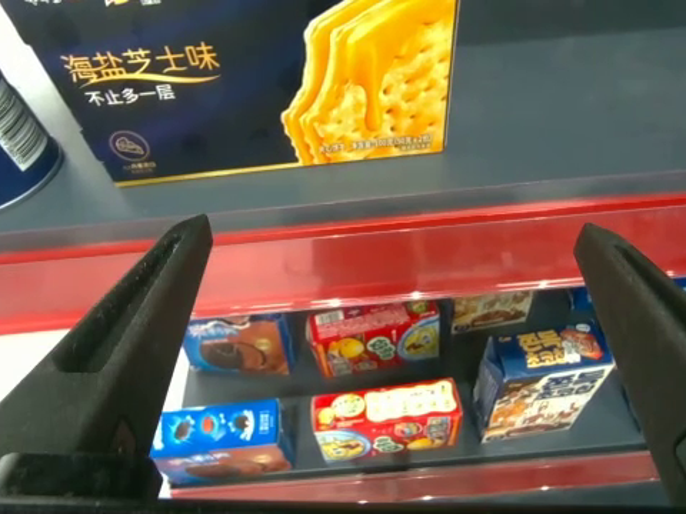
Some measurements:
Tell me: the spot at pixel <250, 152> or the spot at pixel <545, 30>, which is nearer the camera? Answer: The spot at pixel <250, 152>.
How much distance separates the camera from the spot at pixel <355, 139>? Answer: Approximately 0.216 m.
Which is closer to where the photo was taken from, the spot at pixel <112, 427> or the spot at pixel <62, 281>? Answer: The spot at pixel <112, 427>.
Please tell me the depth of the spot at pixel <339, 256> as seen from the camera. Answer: Approximately 0.211 m.
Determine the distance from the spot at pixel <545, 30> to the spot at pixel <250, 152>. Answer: Approximately 0.206 m.
